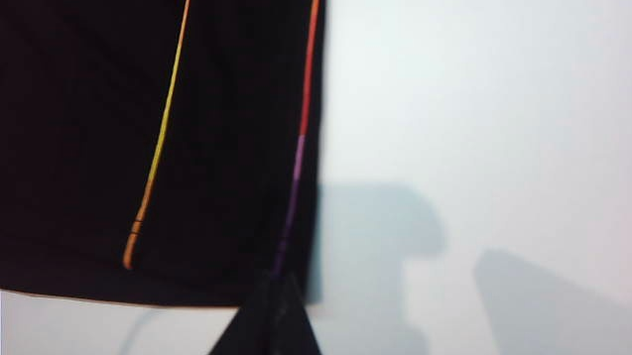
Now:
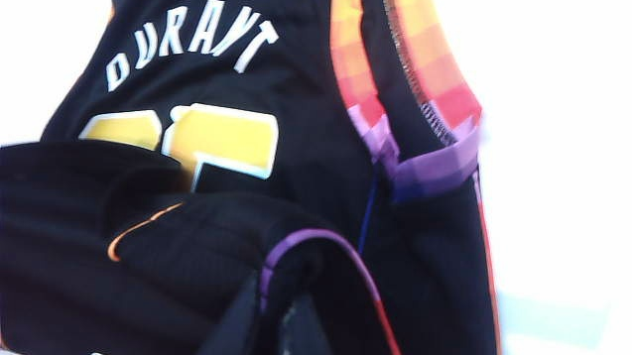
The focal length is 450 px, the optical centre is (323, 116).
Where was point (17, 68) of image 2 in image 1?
out of view
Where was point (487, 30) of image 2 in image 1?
out of view
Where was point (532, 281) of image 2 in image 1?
[355, 27]
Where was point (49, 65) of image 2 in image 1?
out of view
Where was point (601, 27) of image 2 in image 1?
out of view
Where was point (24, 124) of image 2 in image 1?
out of view
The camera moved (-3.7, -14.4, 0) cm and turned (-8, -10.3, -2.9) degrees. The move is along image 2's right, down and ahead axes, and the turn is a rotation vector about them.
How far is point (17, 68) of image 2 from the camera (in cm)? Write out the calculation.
Same point in image 1: out of view, so can't triangulate
Estimated depth ≈ 52.1 cm
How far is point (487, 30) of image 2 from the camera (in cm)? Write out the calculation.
Same point in image 1: out of view, so can't triangulate
Estimated depth ≈ 23.7 cm
